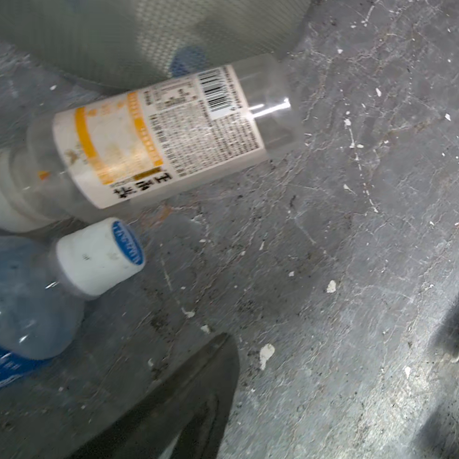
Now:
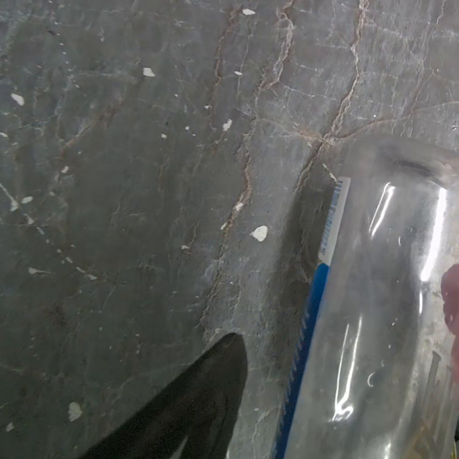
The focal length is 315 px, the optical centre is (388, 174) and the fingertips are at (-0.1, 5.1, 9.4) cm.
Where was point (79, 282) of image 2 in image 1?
[367, 208]
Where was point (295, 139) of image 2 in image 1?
out of view
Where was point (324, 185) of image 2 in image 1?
out of view
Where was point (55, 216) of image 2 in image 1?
[370, 164]
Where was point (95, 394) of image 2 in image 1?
[347, 283]
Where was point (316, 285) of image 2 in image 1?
out of view
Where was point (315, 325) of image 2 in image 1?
out of view
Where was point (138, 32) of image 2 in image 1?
[450, 94]
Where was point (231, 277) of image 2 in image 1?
[450, 257]
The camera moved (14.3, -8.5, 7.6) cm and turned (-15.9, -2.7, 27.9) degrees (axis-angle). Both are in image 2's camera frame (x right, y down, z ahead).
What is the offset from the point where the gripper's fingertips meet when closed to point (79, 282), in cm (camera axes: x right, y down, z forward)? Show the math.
Match in image 1: (367, 208)
Lens distortion: small
Corrected for the turn = (367, 208) rotated by (15.9, 2.7, -27.9) degrees = (379, 126)
Disparity in x = 379 - 79 = 300 px
Pixels from centre = 379 - 388 = -9 px
Depth = (focal length * move right - pixels from centre * move ahead) / disparity = (315 * 14.3 - (-9) * 7.6) / 300 = (4504.5 - (-68.4)) / 300 = 4572.9 / 300 = 15.2 cm
Right of the camera: about -15.0 cm
Down from the camera: about 4.9 cm
From the fingertips = (right, down, depth) - fingertips = (-15.0, 4.9, 15.2) - (-0.1, 5.1, 9.4) = (-14.9, -0.2, 5.8) cm
Between the fingers? no
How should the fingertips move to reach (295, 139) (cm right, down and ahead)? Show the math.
Match in image 1: out of view, so can't triangulate
Estimated depth: about 16.8 cm
Right of the camera = (x - centre x) * depth / focal length = (295 - 388) * 16.8 / 315 = -5.0 cm
Down from the camera = (y - centre y) * depth / focal length = (139 - 174) * 16.8 / 315 = -1.9 cm
From the fingertips = (right, down, depth) - fingertips = (-5.0, -1.9, 16.8) - (-0.1, 5.1, 9.4) = (-4.9, -7.0, 7.4) cm
Between the fingers? no
